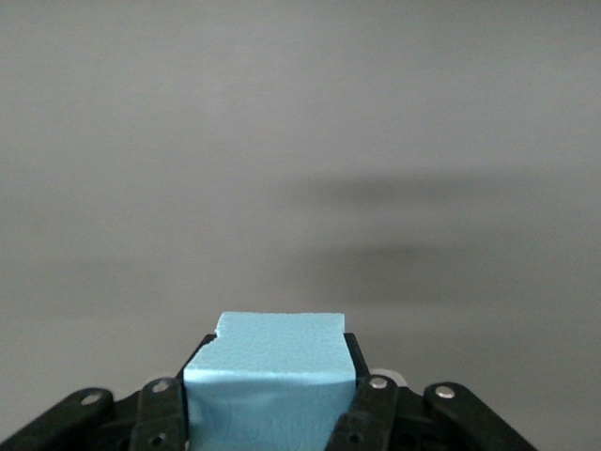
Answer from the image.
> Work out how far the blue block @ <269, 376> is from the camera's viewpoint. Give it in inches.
~4.4 inches
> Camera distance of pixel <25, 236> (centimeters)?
~42.2 centimeters
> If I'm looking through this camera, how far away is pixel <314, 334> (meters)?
~0.143 meters
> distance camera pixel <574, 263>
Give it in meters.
~0.414 meters
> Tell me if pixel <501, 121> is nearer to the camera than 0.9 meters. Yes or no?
yes
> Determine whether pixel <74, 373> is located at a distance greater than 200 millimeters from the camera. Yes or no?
yes
